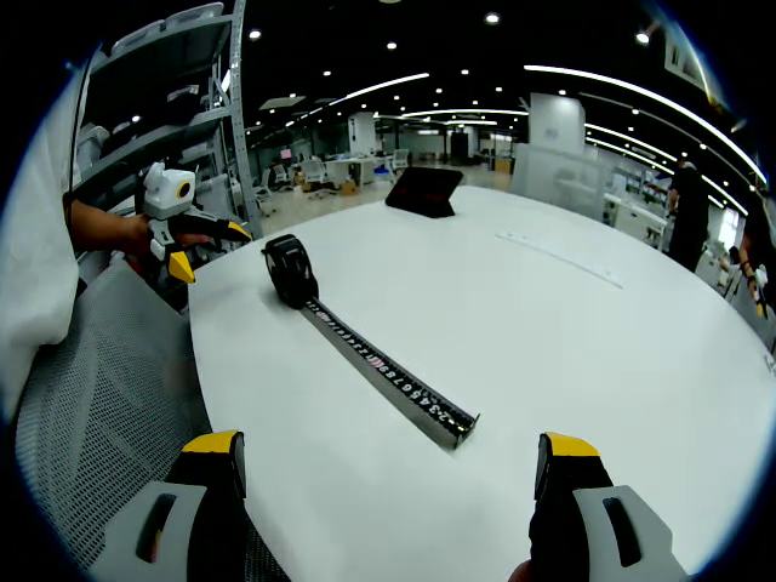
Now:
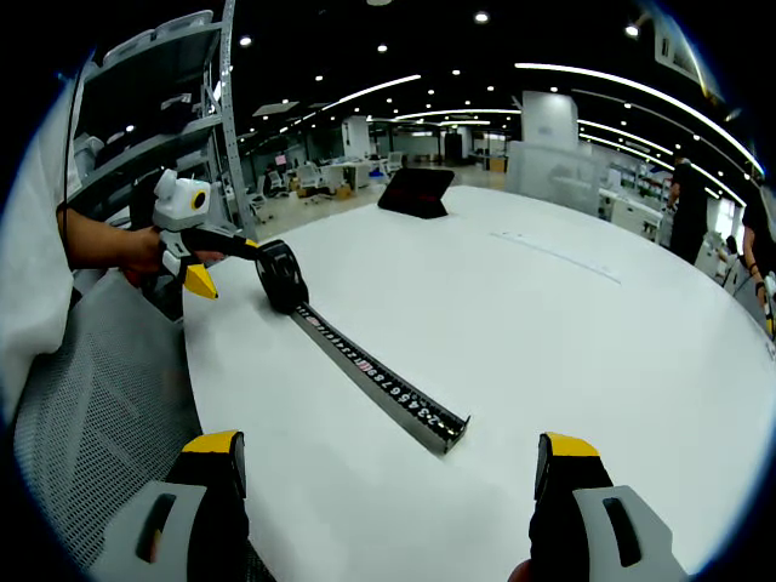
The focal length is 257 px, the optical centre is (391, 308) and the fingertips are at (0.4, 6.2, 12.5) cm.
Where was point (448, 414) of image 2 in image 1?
[459, 411]
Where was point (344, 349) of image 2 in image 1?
[356, 345]
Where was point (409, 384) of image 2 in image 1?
[420, 381]
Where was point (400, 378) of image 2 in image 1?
[411, 375]
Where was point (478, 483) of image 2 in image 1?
[485, 479]
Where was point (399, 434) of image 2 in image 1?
[409, 430]
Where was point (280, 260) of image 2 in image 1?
[292, 254]
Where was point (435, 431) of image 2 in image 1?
[446, 427]
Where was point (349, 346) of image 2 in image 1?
[360, 342]
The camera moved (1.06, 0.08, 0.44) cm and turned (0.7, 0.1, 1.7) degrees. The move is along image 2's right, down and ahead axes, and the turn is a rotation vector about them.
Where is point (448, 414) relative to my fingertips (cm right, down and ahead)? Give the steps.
Match in image 1: (459, 411)
Lens distortion: too large to triangulate
Estimated depth ~ 16.9 cm
Right of the camera ~ 4.1 cm
Down from the camera ~ 7.6 cm
From the fingertips = (right, down, depth) - fingertips = (4.1, 7.6, 16.9) - (0.4, 6.2, 12.5) = (3.7, 1.4, 4.4) cm
Would closing now pinch that exact spot? no
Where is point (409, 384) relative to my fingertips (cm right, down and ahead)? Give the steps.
Match in image 1: (420, 381)
Lens distortion: too large to triangulate
Estimated depth ~ 19.8 cm
Right of the camera ~ 1.4 cm
Down from the camera ~ 6.1 cm
From the fingertips = (right, down, depth) - fingertips = (1.4, 6.1, 19.8) - (0.4, 6.2, 12.5) = (1.0, -0.1, 7.3) cm
Would closing now pinch that exact spot? no
